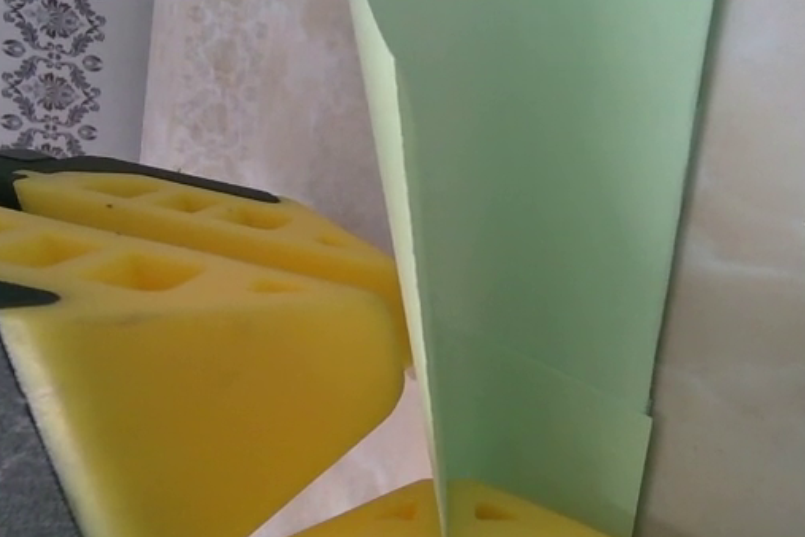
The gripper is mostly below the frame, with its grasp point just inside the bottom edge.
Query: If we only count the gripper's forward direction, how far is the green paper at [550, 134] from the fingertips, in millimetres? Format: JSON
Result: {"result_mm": 21}
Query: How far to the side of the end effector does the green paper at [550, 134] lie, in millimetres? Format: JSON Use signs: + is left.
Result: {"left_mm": -14}
